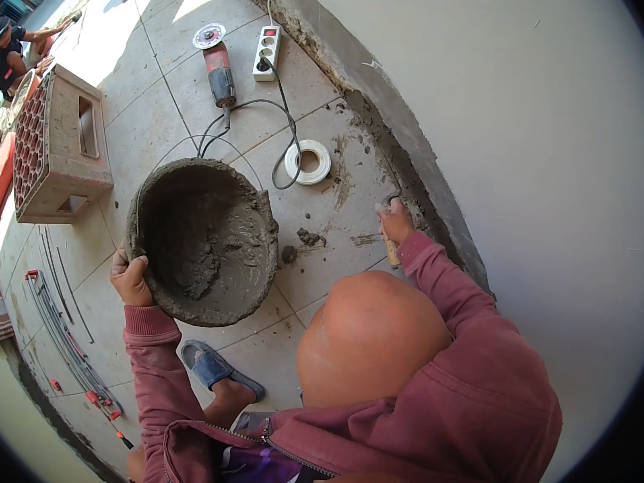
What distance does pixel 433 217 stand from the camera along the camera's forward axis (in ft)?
1.831

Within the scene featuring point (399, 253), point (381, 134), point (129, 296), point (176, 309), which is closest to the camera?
point (129, 296)

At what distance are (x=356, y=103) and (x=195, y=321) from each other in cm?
57.2

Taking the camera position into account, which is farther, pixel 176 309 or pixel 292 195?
pixel 292 195

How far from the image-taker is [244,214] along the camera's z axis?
0.474 m

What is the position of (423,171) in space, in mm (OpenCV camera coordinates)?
(212, -136, 462)

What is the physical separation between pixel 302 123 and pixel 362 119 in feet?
0.501

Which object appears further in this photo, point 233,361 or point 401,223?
point 233,361

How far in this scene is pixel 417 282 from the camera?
41.9cm

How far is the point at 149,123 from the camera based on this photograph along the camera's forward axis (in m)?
0.529

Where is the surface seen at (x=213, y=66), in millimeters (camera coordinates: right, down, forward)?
(-274, -437, 465)

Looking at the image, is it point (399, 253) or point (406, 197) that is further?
point (406, 197)

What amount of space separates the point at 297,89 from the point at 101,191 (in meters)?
0.648

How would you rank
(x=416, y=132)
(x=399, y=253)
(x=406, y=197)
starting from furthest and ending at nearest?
(x=406, y=197), (x=399, y=253), (x=416, y=132)

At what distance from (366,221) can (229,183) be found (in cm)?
32.6

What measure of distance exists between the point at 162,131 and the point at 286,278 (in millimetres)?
534

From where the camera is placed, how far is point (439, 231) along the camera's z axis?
569mm

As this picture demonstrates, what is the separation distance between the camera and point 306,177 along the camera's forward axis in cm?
54.4

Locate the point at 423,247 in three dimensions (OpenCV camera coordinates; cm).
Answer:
(18.2, 1.5, 42.0)

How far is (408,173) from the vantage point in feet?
1.762

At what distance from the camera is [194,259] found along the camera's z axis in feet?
1.505

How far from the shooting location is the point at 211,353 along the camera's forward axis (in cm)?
57.7

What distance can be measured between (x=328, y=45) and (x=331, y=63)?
0.063m
